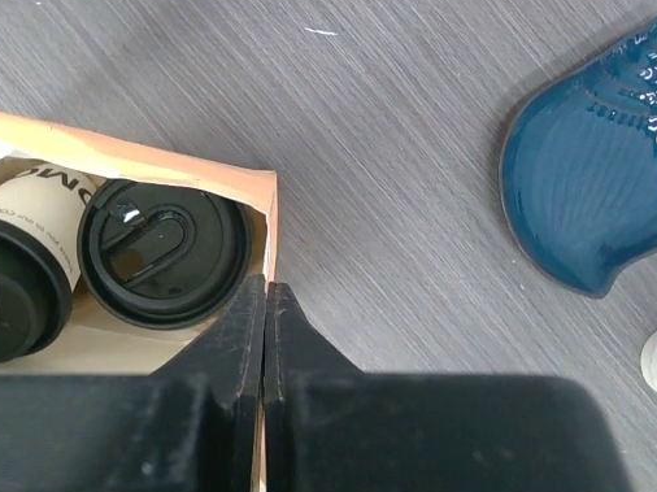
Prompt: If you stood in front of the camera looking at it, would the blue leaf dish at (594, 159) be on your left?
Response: Yes

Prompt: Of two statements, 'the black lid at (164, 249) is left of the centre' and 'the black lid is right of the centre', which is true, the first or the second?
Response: The first

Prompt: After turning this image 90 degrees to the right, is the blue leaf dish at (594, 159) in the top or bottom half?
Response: Bottom

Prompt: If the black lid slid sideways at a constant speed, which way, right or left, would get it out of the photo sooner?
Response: Left

